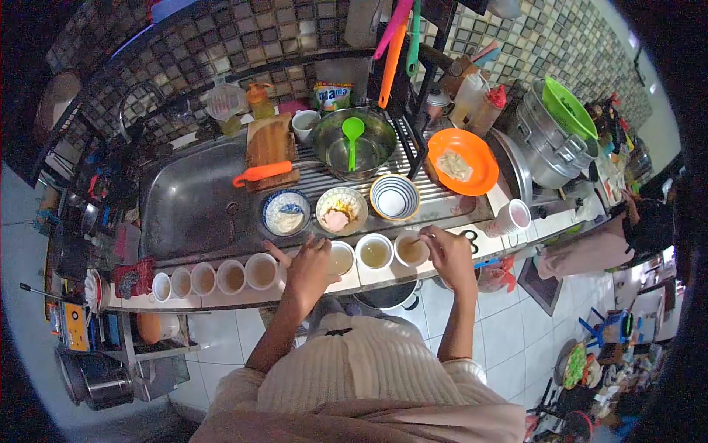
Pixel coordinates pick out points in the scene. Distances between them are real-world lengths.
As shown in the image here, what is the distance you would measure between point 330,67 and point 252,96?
24.2cm

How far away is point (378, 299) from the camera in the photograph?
1.209m

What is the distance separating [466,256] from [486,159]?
0.413 m

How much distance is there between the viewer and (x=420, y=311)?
1.268m

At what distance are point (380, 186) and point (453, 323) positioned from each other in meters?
0.336

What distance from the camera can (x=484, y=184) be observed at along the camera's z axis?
54.5 cm

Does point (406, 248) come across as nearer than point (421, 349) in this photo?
No

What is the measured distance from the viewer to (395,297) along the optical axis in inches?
46.17

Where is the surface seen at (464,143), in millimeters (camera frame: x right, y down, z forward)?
(347, -247, 563)

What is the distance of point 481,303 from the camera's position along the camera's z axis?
4.109 ft

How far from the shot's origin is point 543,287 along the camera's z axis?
1222 millimetres

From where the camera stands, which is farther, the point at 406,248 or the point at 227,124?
the point at 227,124

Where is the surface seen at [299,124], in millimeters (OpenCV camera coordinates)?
(-120, -272, 545)

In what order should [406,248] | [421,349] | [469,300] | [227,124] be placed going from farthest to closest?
[227,124], [406,248], [469,300], [421,349]

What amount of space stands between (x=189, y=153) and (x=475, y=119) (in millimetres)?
983

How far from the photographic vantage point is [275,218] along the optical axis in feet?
1.702

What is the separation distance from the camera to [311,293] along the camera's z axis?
1.013 ft

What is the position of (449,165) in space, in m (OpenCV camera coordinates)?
(0.293, -0.174, 0.569)

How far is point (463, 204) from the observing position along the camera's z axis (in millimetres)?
541

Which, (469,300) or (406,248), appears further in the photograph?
(406,248)

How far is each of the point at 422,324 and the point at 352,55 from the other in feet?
4.727

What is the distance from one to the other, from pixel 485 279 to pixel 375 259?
1.173 m

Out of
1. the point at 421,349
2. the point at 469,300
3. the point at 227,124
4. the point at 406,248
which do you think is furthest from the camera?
the point at 227,124
